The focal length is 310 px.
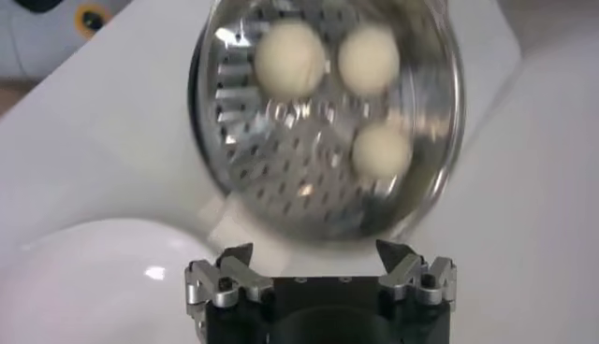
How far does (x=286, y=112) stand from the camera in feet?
1.118

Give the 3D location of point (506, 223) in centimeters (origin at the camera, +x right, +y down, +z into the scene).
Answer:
(34.2, 7.7, 51.1)

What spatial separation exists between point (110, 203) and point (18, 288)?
0.133 metres

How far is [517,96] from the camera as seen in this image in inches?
26.67

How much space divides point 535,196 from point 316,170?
40.1 cm

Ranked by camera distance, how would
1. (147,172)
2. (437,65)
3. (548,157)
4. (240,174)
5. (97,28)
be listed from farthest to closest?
(97,28) > (548,157) > (147,172) > (437,65) > (240,174)

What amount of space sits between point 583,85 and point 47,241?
90.5 cm

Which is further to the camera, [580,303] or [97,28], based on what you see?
[97,28]

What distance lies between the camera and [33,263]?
35.9cm

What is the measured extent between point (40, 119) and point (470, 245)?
0.653 meters

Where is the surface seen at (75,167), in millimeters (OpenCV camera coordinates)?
(-285, -12, 383)

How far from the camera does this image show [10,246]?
36.1 centimetres

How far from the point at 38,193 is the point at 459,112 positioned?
1.675 feet

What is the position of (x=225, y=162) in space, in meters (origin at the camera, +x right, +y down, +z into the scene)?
(-0.076, -0.015, 0.306)

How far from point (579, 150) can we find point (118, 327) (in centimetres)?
75.8

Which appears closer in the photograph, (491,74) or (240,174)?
(240,174)

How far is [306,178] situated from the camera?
359 millimetres

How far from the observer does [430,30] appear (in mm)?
348

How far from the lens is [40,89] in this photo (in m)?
0.366

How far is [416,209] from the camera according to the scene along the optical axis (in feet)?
1.102

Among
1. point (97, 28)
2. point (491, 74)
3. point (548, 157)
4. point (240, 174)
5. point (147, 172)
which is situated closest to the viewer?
point (240, 174)

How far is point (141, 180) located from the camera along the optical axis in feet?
1.361
